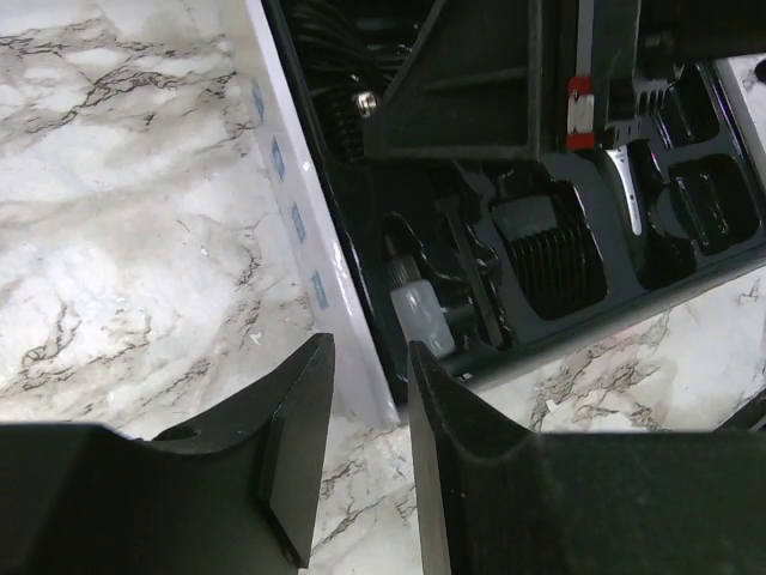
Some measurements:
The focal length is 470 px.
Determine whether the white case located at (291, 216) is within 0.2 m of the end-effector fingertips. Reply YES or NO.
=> YES
